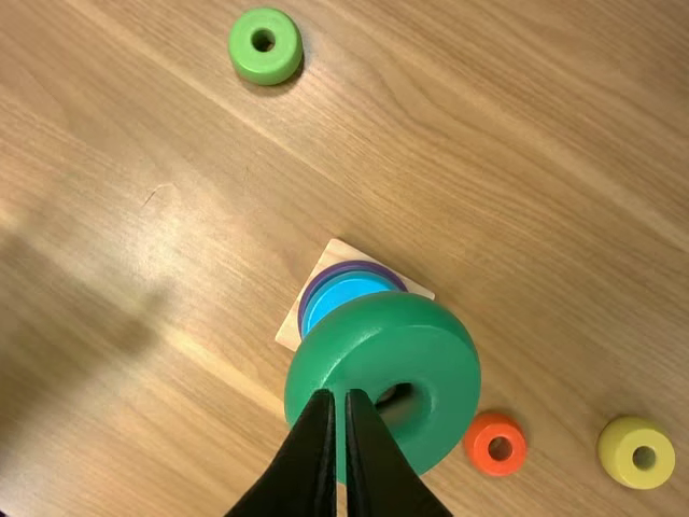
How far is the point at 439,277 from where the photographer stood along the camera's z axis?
312mm

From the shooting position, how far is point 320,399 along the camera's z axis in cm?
8.6

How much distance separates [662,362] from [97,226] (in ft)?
1.434

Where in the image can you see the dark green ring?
(443, 335)

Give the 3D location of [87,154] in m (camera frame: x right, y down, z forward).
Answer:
(-0.187, -0.079, 0.310)

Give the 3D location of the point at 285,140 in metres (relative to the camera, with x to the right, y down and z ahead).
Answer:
(-0.039, -0.089, 0.311)

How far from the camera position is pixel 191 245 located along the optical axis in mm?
310

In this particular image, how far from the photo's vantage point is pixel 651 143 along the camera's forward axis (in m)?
0.313

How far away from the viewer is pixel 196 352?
30.9 centimetres

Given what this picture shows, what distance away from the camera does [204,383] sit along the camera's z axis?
1.014 ft

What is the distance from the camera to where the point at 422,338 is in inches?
4.11

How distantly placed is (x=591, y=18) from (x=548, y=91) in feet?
0.212

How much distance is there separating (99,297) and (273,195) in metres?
0.151

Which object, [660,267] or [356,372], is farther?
[660,267]

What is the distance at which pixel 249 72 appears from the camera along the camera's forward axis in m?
0.295

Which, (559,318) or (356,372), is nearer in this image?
(356,372)

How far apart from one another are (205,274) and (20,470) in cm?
20.0
